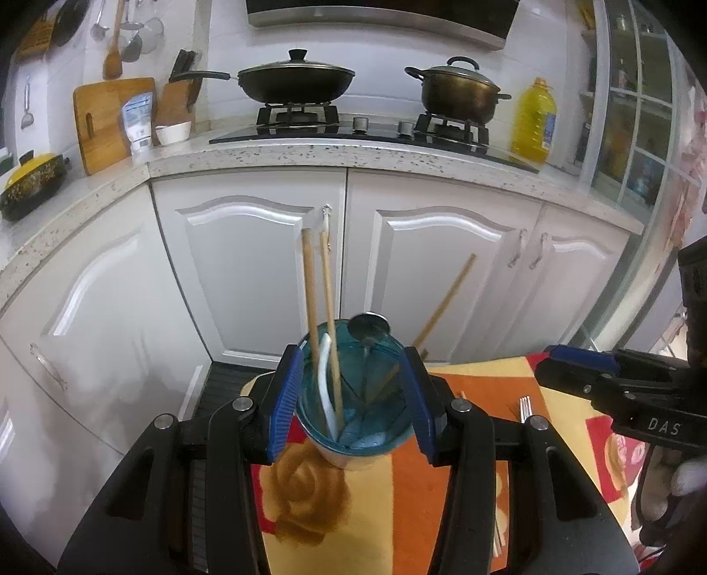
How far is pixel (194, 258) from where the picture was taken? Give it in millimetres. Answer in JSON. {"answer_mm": 601}
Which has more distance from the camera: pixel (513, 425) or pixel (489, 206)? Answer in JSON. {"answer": "pixel (489, 206)"}
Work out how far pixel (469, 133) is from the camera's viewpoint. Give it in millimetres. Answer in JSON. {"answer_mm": 592}
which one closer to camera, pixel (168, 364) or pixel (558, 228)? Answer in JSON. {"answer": "pixel (558, 228)"}
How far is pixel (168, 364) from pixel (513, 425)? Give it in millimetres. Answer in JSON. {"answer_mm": 776}
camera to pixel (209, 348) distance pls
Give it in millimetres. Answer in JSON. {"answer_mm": 833}
